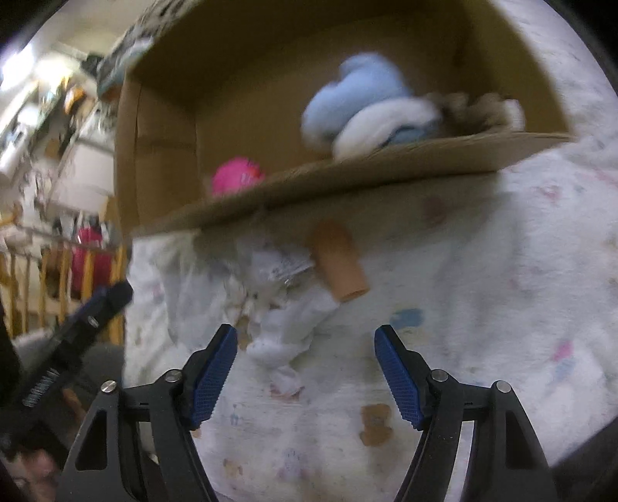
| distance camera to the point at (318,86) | 15.7 cm |
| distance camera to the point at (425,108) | 9.2 cm |
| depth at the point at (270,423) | 14.3 cm |
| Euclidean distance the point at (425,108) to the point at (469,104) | 4.9 cm |
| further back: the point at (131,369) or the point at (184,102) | The point at (131,369) |
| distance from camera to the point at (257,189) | 9.1 cm |
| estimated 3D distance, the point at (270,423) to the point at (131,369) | 24.0 cm |
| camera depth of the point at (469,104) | 9.8 cm |
